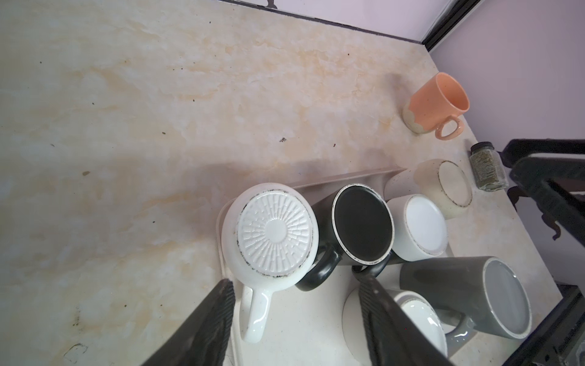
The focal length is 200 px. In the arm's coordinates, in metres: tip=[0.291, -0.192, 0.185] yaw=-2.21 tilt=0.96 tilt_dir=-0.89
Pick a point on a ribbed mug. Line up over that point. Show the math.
Ribbed mug: pixel (273, 235)
Where the gripper would land: (258, 286)
Error right in the image: about 0.011 m
Error up in the image: about 0.039 m
Image right, in the arm's axes = (cos(yaw), sin(yaw)) = (cos(-2.21), sin(-2.21)) = (-0.597, -0.803)
Image up, in the arm's axes = (-sin(yaw), cos(yaw)) = (0.803, -0.597)
Move = error right * image right + error up * image up = 0.011 * (-0.597, -0.803) + 0.039 * (0.803, -0.597) = (0.025, -0.032) m
Target = tip + move = (0.291, -0.192) + (0.025, -0.032) = (0.316, -0.224) m
Length of the move = sqrt(0.025^2 + (-0.032)^2) = 0.041 m
Already lined up (within 0.02 m)? 0.041 >= 0.02, so no
